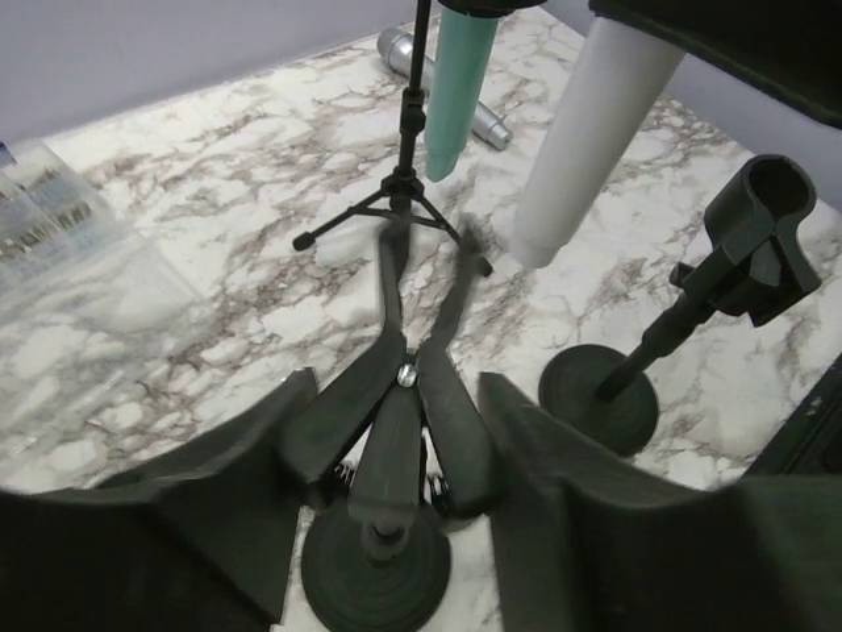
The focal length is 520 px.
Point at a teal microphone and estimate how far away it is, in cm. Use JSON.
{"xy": [466, 38], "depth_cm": 29.2}
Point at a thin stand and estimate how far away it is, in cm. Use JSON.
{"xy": [755, 273], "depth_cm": 26.4}
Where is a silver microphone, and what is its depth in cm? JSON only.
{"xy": [392, 42], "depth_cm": 67.0}
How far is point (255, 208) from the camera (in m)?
0.542
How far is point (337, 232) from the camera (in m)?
0.539
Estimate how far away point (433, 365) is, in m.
0.122
